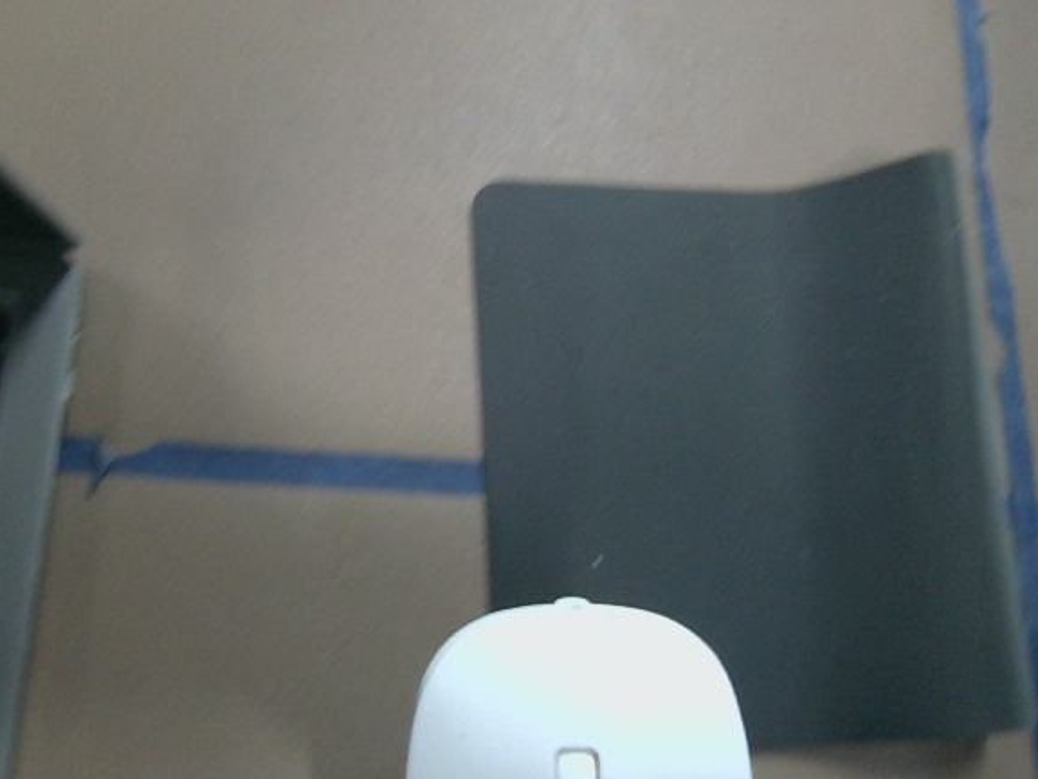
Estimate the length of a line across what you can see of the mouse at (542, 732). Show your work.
Actual span ≈ 5.5 cm
Endpoints: (411, 732), (745, 732)
Span in the image = 745 - 411 = 334 px
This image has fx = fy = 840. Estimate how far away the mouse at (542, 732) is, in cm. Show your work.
Depth = focal length * actual span / span in the image = 840 * 5.5 / 334 = 13.8 cm
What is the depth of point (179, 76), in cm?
24.2
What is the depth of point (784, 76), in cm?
28.3
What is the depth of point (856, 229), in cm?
25.9
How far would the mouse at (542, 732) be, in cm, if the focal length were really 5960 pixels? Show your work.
Depth = focal length * actual span / span in the image = 5960 * 5.5 / 334 = 98.1 cm
